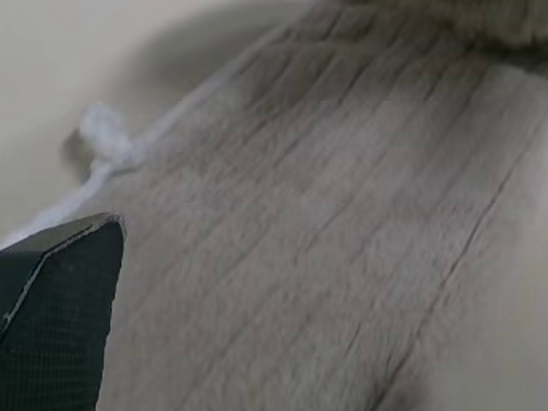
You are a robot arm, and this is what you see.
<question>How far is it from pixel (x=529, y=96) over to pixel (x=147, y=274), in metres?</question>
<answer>0.133 m</answer>
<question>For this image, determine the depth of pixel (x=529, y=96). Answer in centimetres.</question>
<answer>20.1 cm</answer>
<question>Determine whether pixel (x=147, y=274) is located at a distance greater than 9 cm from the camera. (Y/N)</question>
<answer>Y</answer>
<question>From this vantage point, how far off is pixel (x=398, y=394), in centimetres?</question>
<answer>12.8 cm</answer>
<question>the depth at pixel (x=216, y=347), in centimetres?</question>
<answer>13.4 cm</answer>
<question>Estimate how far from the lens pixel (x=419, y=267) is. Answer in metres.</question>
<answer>0.150 m</answer>
